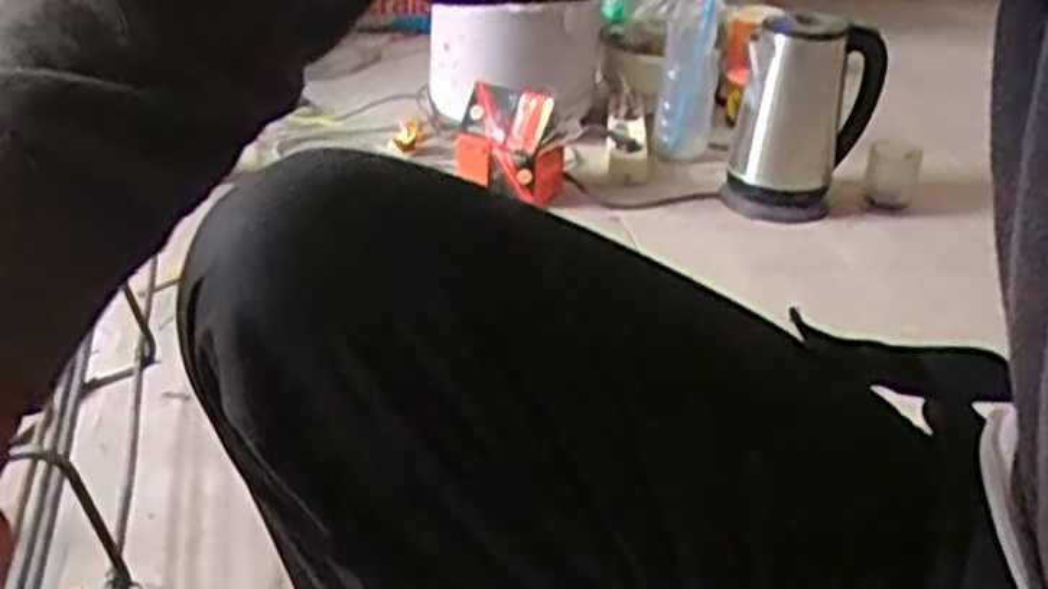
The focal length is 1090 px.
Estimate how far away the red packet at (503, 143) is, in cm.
146.3
